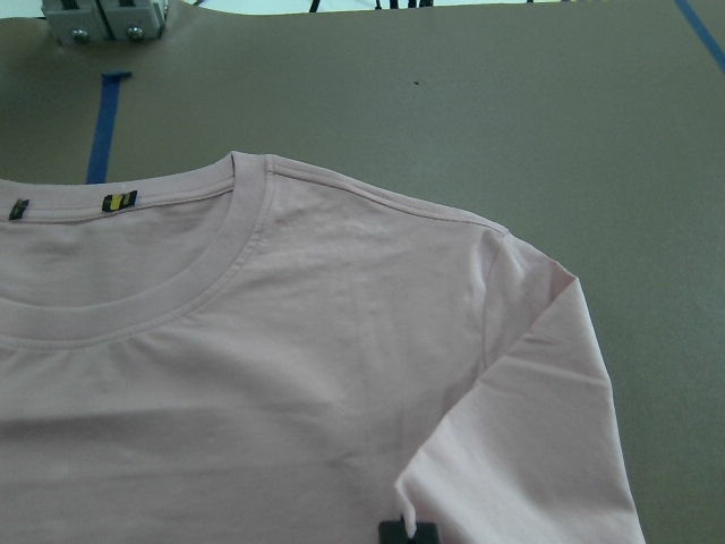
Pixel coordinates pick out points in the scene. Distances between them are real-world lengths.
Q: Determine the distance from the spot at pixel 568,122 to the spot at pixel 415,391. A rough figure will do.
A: 20 cm
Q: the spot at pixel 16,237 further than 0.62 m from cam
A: Nope
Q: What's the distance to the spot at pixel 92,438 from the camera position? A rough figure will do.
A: 21 cm
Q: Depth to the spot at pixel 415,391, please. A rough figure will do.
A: 23 cm
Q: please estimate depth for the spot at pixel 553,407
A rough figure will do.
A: 22 cm
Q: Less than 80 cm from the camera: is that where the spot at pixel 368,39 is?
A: Yep
